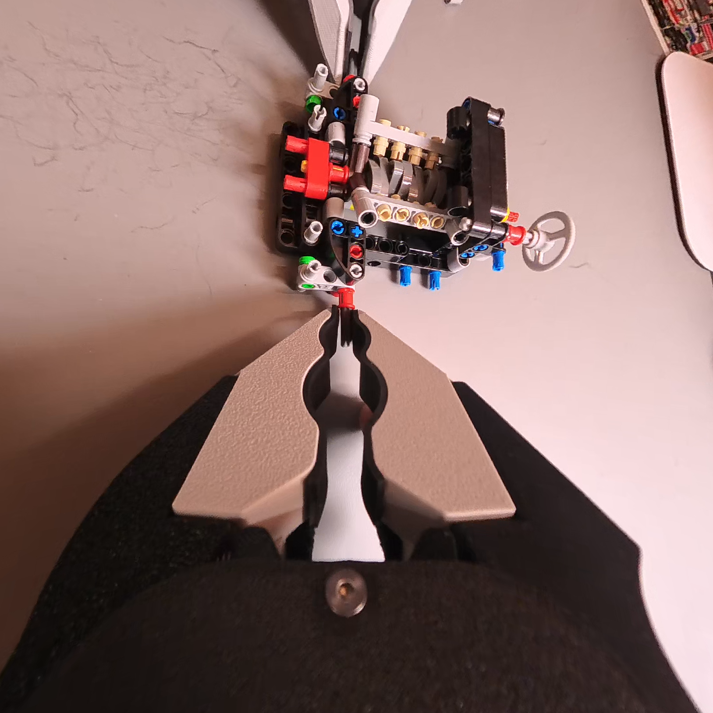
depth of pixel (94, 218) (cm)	12.9
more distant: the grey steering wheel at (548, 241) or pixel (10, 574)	grey steering wheel at (548, 241)
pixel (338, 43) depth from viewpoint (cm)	14.2
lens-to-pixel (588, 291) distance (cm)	21.0
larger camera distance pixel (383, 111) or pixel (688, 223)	pixel (688, 223)
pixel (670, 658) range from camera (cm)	20.3
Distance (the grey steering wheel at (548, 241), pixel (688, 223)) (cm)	18.2
